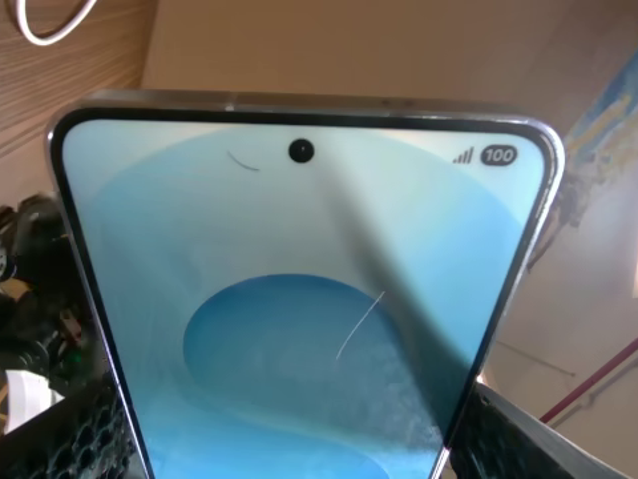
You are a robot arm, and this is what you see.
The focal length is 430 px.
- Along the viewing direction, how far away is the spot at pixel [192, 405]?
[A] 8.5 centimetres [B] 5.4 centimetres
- A
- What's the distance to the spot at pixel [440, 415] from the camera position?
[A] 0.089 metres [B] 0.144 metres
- A
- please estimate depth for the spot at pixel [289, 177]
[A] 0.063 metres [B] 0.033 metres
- A
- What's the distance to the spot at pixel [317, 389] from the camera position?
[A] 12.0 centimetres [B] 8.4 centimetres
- B
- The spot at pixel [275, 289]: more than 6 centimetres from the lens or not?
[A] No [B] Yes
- B
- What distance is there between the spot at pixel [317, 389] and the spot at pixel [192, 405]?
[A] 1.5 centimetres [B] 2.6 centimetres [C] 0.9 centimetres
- B
